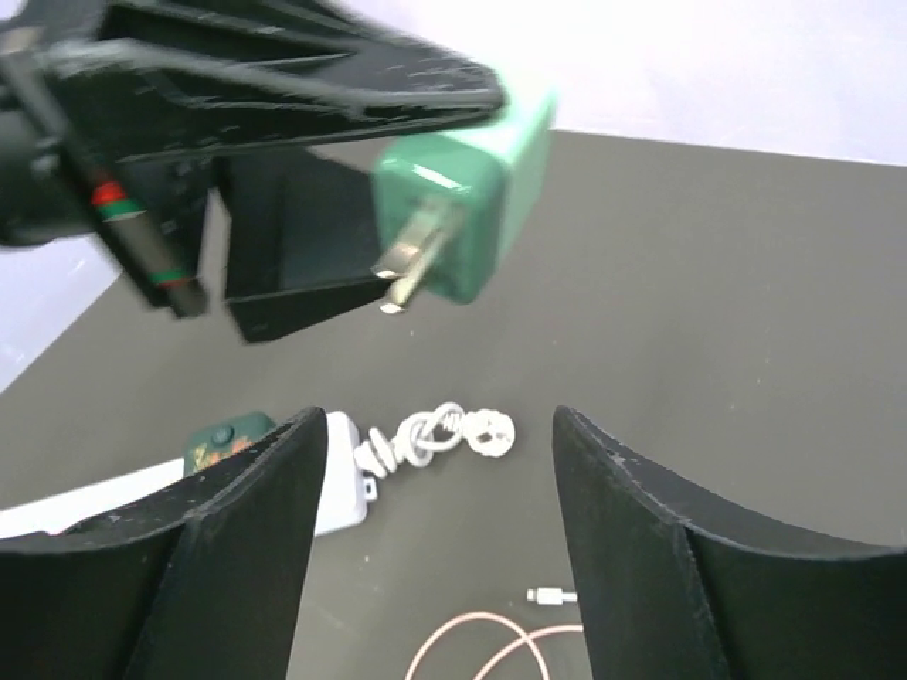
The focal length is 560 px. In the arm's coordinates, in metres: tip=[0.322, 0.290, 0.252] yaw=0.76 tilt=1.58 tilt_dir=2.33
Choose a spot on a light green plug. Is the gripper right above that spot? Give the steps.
Light green plug: pixel (455, 190)
Going straight down, the gripper lands at: (531, 631)
Offset right in the image ≈ 0.017 m, after correcting for the viewing angle (in raw pixels, the point is left of the landing spot)
Offset up in the image ≈ 0.018 m
Image right, in the arm's axes = (cos(yaw), sin(yaw)) = (cos(0.76), sin(0.76)) = (0.725, 0.689)
Image up, in the arm's axes = (-sin(yaw), cos(yaw)) = (-0.689, 0.725)
Move = offset right × image right + offset up × image up = 0.017 × (0.725, 0.689) + 0.018 × (-0.689, 0.725) = (0.000, 0.025) m
Goal = tip + move = (0.322, 0.290) + (0.000, 0.025) = (0.322, 0.315) m
Distance to move = √(0.000² + 0.025²) = 0.025 m
Lined up (within 0.02 m)? 0.025 ≥ 0.02, so no
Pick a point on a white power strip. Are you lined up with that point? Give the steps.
White power strip: pixel (347, 492)
Going straight down, the gripper lands at: (531, 631)
Offset right in the image ≈ -0.113 m
Offset up in the image ≈ 0.086 m
Image right, in the arm's axes = (cos(yaw), sin(yaw)) = (cos(0.76), sin(0.76)) = (0.725, 0.689)
Image up, in the arm's axes = (-sin(yaw), cos(yaw)) = (-0.689, 0.725)
Move = offset right × image right + offset up × image up = -0.113 × (0.725, 0.689) + 0.086 × (-0.689, 0.725) = (-0.141, -0.016) m
Goal = tip + move = (0.322, 0.290) + (-0.141, -0.016) = (0.181, 0.274) m
Distance to move = √((-0.141)² + (-0.016)²) = 0.142 m
Lined up (within 0.02 m)? 0.142 ≥ 0.02, so no
